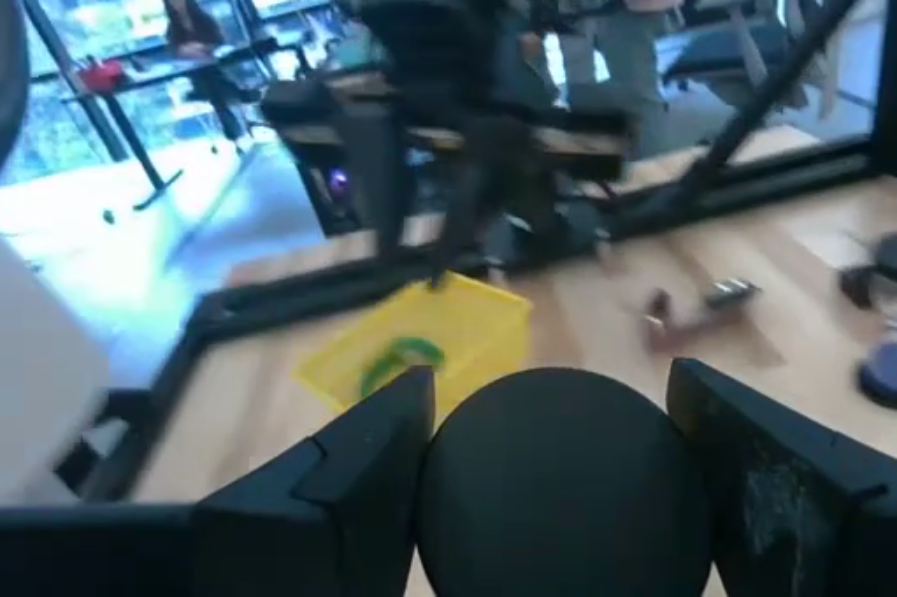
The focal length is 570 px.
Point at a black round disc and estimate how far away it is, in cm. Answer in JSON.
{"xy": [562, 511], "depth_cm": 8.1}
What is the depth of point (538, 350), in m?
0.462
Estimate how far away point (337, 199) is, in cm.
237.0
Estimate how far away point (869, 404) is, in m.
0.349
